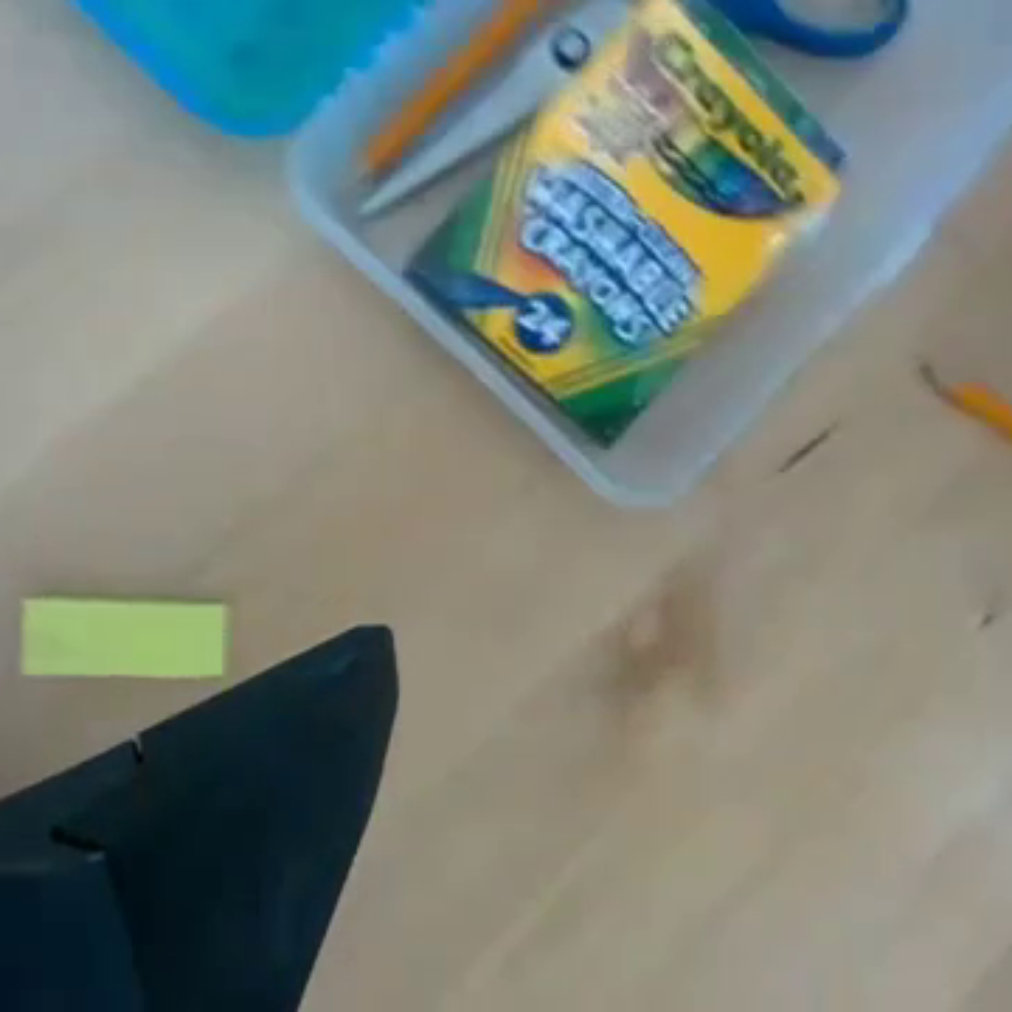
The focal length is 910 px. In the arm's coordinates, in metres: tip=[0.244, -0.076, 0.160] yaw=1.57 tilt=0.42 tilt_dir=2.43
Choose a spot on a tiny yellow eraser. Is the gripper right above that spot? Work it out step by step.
Tiny yellow eraser: at (119, 639)
Where the gripper would land: (511, 562)
Offset right in the image ≈ -0.108 m
Offset up in the image ≈ -0.018 m
Image right, in the arm's axes = (cos(yaw), sin(yaw)) = (cos(1.57), sin(1.57)) = (0.001, 1.000)
Image up, in the arm's axes = (-sin(yaw), cos(yaw)) = (-1.000, 0.001)
Move = offset right * image right + offset up * image up = -0.108 * (0.001, 1.000) + (-0.018) * (-1.000, 0.001) = (0.018, -0.108) m
Target = tip + move = (0.244, -0.076) + (0.018, -0.108) = (0.262, -0.184) m
Length of the move = sqrt(0.018^2 + (-0.108)^2) = 0.109 m
Lined up (within 0.02 m)? 0.109 >= 0.02, so no
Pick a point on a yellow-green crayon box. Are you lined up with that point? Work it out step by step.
Yellow-green crayon box: at (628, 212)
Where the gripper would land: (511, 562)
Offset right in the image ≈ 0.025 m
Offset up in the image ≈ 0.094 m
Image right, in the arm's axes = (cos(yaw), sin(yaw)) = (cos(1.57), sin(1.57)) = (0.001, 1.000)
Image up, in the arm's axes = (-sin(yaw), cos(yaw)) = (-1.000, 0.001)
Move = offset right * image right + offset up * image up = 0.025 * (0.001, 1.000) + 0.094 * (-1.000, 0.001) = (-0.094, 0.025) m
Target = tip + move = (0.244, -0.076) + (-0.094, 0.025) = (0.150, -0.051) m
Length of the move = sqrt((-0.094)^2 + 0.025^2) = 0.097 m
Lined up (within 0.02 m)? 0.097 >= 0.02, so no
